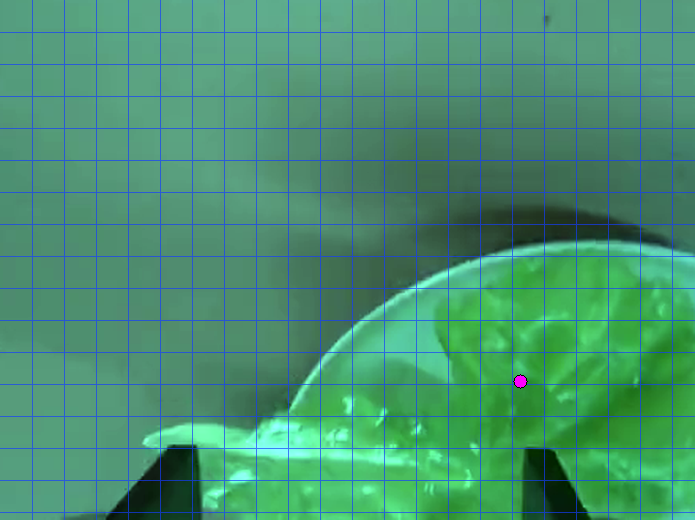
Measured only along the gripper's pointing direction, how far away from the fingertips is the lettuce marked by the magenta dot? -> 1.5 cm
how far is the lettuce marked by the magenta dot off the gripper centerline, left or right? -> right by 4.2 cm
